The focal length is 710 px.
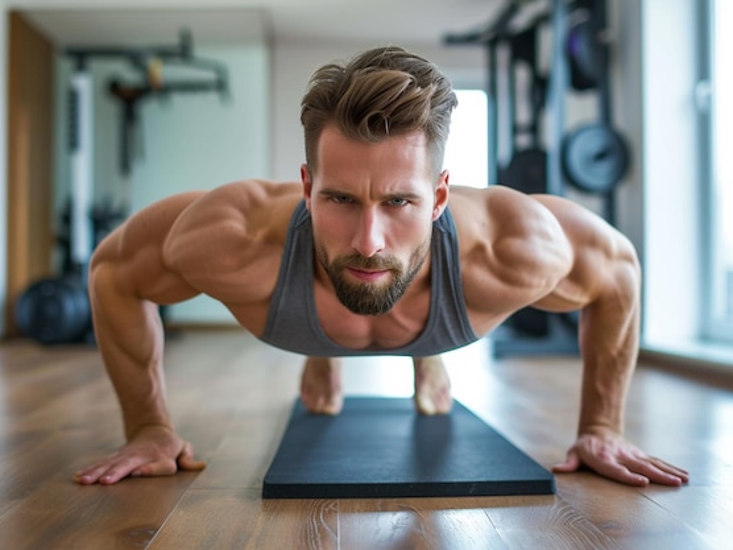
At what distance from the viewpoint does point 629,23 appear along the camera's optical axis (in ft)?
11.9

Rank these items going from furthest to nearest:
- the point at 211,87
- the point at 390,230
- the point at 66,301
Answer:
the point at 211,87 > the point at 66,301 > the point at 390,230

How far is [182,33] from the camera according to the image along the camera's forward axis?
15.7 feet

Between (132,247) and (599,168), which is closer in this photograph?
(132,247)

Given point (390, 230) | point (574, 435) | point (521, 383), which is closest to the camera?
point (390, 230)

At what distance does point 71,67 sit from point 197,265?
488 centimetres

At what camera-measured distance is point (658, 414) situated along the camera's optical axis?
211 centimetres

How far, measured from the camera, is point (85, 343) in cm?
432

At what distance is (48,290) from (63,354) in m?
0.53

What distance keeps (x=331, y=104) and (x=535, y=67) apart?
3.25m

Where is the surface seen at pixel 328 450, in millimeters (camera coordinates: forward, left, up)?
(1519, 80, -373)

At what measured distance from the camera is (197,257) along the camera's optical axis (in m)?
1.32

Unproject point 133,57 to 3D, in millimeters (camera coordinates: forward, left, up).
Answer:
(4703, 1529, 1430)

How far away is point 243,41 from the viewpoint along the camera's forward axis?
534cm

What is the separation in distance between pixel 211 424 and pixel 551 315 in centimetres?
240

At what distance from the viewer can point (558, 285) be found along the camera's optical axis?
1.42m

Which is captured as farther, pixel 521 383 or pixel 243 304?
pixel 521 383

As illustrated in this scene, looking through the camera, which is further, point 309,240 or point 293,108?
point 293,108

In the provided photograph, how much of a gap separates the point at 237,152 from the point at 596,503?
4.67 meters

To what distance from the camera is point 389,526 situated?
110cm

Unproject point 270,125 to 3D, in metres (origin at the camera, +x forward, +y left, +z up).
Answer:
(5.44, 0.73, 1.13)

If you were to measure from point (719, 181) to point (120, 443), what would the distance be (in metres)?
2.96

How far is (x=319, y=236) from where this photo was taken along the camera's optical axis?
3.89ft
